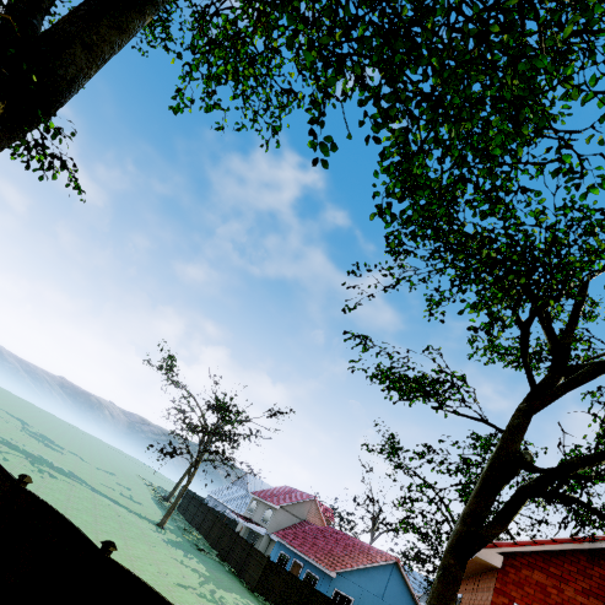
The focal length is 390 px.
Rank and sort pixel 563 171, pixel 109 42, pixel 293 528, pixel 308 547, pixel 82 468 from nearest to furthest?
1. pixel 109 42
2. pixel 563 171
3. pixel 308 547
4. pixel 82 468
5. pixel 293 528

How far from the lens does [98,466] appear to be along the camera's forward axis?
48.0 meters

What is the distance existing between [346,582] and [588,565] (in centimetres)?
2375

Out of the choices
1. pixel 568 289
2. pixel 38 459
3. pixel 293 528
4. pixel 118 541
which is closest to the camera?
pixel 568 289

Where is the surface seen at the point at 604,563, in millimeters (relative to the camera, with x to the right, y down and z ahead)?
(7961, 6971, 10354)

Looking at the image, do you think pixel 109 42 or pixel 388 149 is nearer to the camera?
pixel 109 42

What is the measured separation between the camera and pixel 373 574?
98.4ft

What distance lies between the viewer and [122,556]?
57.5 ft

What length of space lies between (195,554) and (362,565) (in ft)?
42.3

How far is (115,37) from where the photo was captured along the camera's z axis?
19.0 ft

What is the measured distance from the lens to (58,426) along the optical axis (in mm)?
73619

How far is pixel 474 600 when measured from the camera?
1260 centimetres

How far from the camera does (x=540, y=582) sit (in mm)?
10339

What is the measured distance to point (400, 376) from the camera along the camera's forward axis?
1384cm

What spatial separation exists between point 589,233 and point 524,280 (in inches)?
67.7

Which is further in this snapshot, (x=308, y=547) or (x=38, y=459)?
(x=308, y=547)

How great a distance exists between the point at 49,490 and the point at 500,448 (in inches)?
950

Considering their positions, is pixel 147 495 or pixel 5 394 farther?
pixel 5 394

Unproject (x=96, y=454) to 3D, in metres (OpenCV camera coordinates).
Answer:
(-34.47, 25.56, 62.40)

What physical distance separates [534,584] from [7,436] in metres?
38.5

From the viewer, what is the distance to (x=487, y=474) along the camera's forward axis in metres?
9.56

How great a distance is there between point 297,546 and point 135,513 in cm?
1417

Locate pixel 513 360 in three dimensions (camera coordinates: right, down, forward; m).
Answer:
(8.22, 2.35, 15.67)
